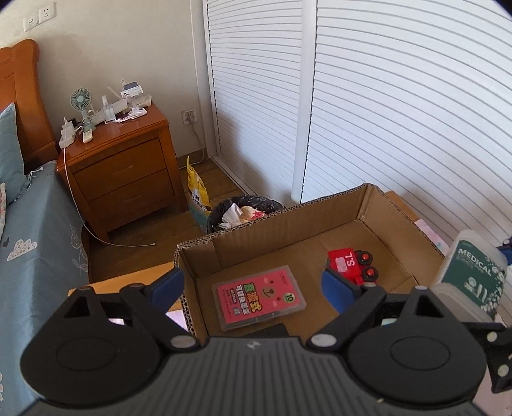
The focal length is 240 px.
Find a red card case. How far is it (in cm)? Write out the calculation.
Location: (259, 298)
Edges: (216, 308), (298, 286)
Size in pixels = √((298 - 216)² + (308 - 286)²) = 85 px
True size ≈ 8.7 cm
Depth = focal length × true size / size in pixels = 240 × 8.7 / 85 = 24.6 cm
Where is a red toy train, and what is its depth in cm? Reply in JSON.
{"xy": [350, 264], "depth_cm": 23.4}
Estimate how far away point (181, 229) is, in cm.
105.7
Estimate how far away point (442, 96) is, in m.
0.28
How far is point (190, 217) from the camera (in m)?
1.10
